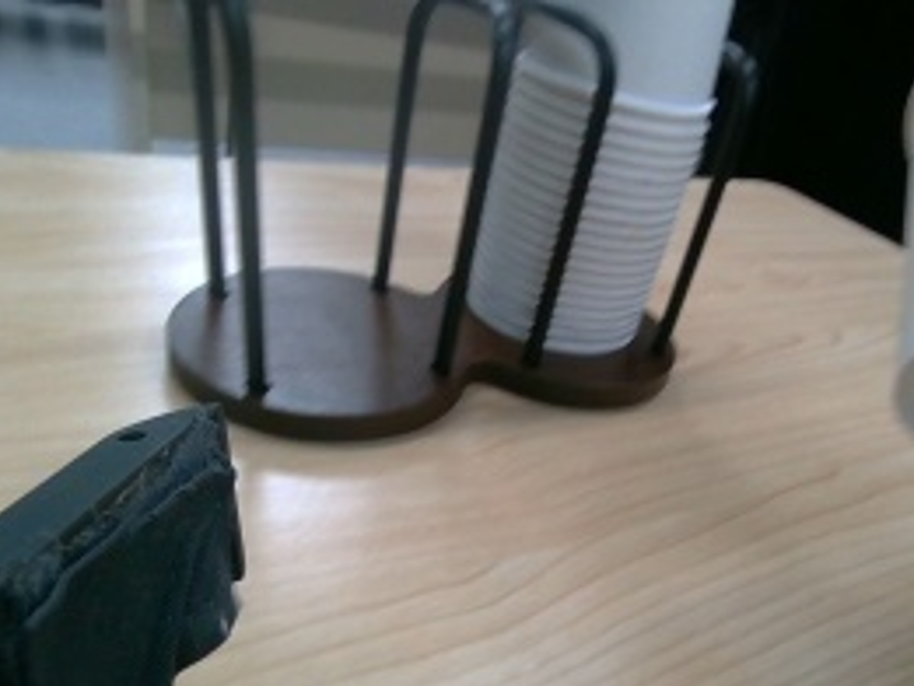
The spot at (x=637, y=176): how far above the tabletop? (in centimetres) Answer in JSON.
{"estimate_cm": 8.6}

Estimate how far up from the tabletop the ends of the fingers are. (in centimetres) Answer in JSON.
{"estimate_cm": 9.4}

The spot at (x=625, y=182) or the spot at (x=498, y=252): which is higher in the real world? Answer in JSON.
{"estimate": "spot at (x=625, y=182)"}

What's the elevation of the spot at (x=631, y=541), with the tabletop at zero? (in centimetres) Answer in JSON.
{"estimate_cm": 0.0}

